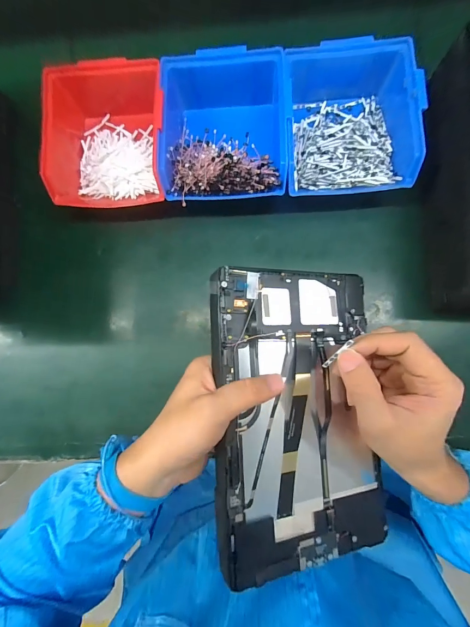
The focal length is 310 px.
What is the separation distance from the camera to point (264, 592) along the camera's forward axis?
0.805ft

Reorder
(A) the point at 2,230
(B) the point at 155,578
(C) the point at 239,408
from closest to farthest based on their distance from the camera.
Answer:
1. (C) the point at 239,408
2. (B) the point at 155,578
3. (A) the point at 2,230

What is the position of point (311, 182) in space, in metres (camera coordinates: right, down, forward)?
(0.081, -0.139, 0.330)

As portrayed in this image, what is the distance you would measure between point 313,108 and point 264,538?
42.6cm

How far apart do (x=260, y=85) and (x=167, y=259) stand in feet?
0.675

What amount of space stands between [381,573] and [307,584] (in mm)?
105

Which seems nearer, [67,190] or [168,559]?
[168,559]

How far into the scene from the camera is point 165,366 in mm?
343

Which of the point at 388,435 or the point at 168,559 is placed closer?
the point at 388,435

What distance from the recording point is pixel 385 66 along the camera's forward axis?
12.16 inches

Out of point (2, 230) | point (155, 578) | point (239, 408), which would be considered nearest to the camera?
point (239, 408)

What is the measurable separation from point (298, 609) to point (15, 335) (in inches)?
14.54

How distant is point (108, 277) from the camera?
1.148 ft

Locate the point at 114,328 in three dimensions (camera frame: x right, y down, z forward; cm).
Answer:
(-13.5, 1.7, 34.9)

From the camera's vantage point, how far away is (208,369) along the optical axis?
0.258m

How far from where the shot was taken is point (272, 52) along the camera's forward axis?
29.6 centimetres

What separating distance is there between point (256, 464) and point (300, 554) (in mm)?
78

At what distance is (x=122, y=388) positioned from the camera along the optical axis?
13.18 inches

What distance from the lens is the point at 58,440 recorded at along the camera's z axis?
1.082 feet

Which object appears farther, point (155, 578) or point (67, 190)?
point (67, 190)

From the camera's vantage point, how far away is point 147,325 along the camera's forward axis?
345 millimetres

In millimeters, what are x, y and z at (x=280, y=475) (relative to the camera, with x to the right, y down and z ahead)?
(37, 130, 250)

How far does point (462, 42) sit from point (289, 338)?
304 mm
